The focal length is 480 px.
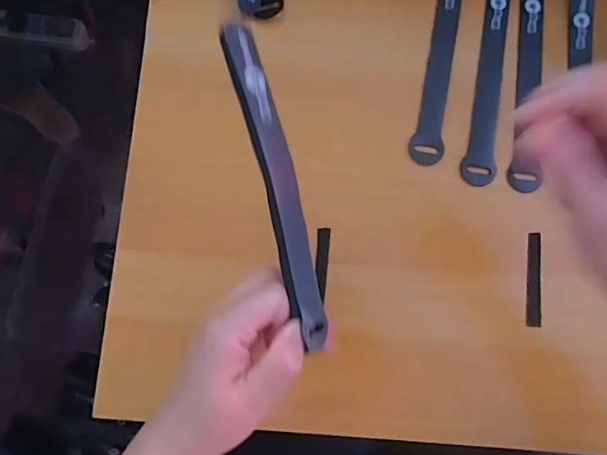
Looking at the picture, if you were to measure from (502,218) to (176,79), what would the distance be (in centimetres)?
28.3

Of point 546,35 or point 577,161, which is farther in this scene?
point 546,35

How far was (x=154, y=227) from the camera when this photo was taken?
0.378 meters

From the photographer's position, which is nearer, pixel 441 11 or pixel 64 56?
pixel 441 11

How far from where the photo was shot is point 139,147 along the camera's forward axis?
0.383 metres

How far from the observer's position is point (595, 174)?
0.204 metres

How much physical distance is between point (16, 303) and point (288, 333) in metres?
0.664

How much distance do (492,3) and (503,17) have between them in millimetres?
16

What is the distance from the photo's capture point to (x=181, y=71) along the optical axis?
1.317 feet

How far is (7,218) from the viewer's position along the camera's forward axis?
0.812m

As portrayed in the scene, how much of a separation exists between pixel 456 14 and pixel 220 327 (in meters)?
0.328

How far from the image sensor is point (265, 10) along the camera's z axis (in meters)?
0.402

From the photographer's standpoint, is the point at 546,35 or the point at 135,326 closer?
the point at 135,326

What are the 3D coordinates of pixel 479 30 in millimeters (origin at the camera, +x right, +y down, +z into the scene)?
(149, -167, 402)

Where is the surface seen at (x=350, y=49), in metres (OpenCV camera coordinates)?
(0.040, -0.151, 0.409)

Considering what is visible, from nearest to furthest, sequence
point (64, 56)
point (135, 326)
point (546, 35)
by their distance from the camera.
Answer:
point (135, 326) < point (546, 35) < point (64, 56)

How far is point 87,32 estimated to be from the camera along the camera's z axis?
978 millimetres

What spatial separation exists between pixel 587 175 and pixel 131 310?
12.20 inches

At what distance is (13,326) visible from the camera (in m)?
0.752

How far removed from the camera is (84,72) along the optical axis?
98.3 centimetres

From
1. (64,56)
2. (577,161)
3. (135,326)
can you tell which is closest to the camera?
(577,161)

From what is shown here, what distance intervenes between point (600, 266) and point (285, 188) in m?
0.163

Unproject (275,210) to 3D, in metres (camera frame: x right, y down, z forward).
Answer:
(-0.015, -0.009, 0.268)
